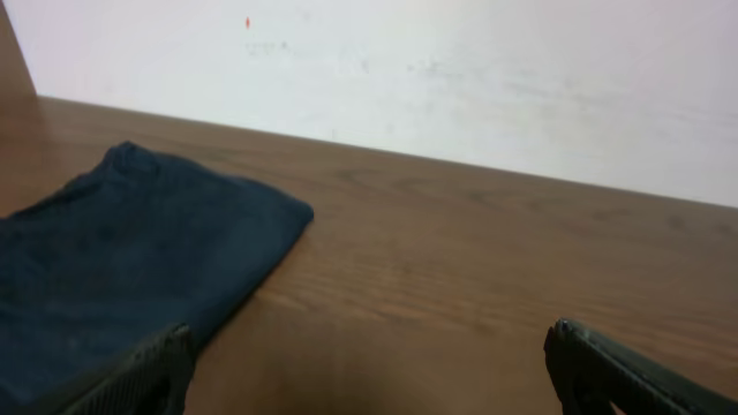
### How far are pixel [19, 315] and pixel [54, 190] from each other? Measure in cm.
Approximately 26.0 centimeters.

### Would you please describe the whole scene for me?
A piece of dark blue fabric lies on the left side of a brown wooden surface, with a pale wall behind it. The dark tips of a gripper reach in from the bottom left and bottom right. The rest of the surface looks clear.

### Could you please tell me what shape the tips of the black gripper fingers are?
Tapered, with rounded ends

### Quick check: how far is pixel [122, 377] from the pale wall at [462, 80]? Measure in cm.
Approximately 58.1 centimeters.

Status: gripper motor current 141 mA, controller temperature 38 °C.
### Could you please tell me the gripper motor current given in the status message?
141 mA

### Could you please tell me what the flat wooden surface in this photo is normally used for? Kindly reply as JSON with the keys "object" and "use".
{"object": "wooden tabletop", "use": "supporting items while people work, eat or handle them"}

